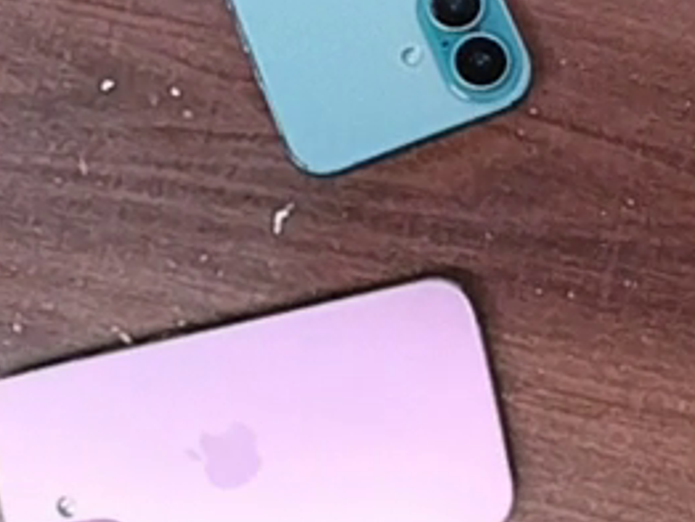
Measure how far the pink phone seen at [258, 446] and pixel [107, 59] are from each other. No need to be exact. Tell me briefly. 12 cm
I need to know: is pixel [590, 3] over 20 cm from the camera? Answer yes or no. yes
How much distance separates the camera from the pink phone seen at [258, 446]? No need to be exact. Tell me briefly. Estimated at 24 cm.
i need the depth for pixel [141, 104]
No need to be exact. Answer in a sentence. The depth is 26 cm.
Estimate how far pixel [444, 472] lies from pixel [309, 245] in the physical scene. No need to be exact. Tell me briefly. About 7 cm.
From where this photo was taken, how far away is pixel [356, 494]? No need to be exact. Answer in a sentence. It's about 23 cm away.
How far back from the lens is pixel [107, 59]? No need to be exact. Tell me briefly. Around 26 cm.
